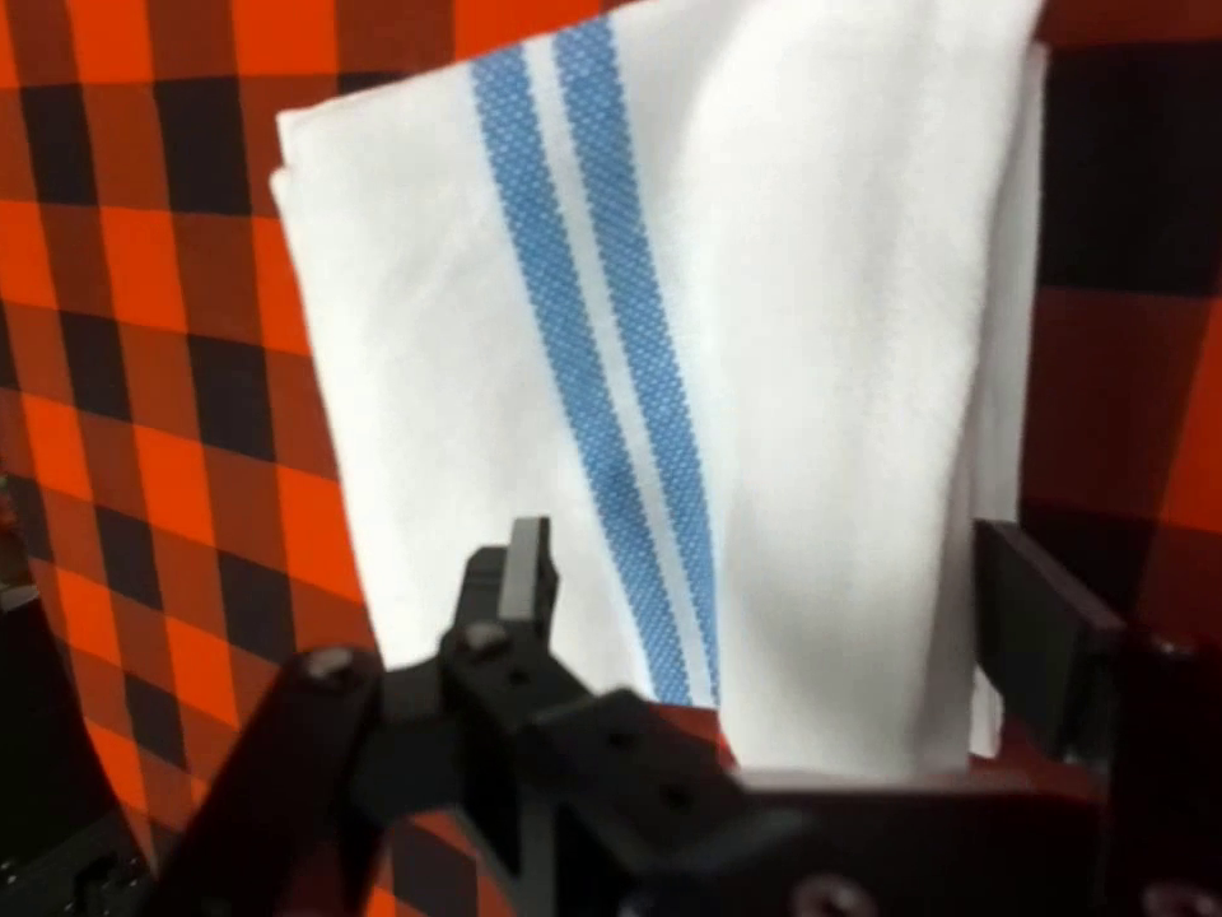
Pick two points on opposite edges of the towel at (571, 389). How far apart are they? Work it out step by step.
Real size ≈ 15.3 cm
Opposite edges: (320, 389), (1021, 389)
Size in the image = 1021 − 320 = 701 px
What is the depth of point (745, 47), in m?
0.154
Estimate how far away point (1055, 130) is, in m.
0.160
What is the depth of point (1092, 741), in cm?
12.7
